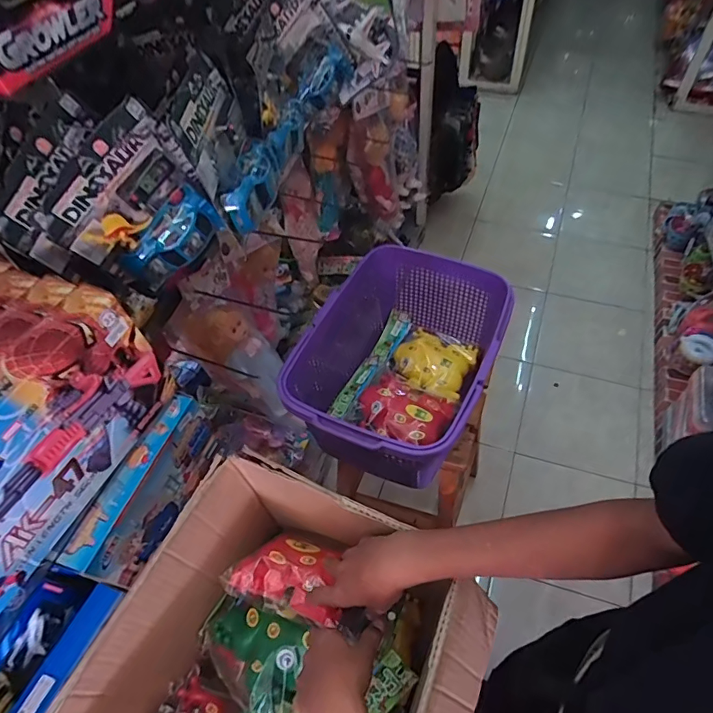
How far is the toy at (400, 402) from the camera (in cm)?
80.4
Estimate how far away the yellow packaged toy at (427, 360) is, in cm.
91.3
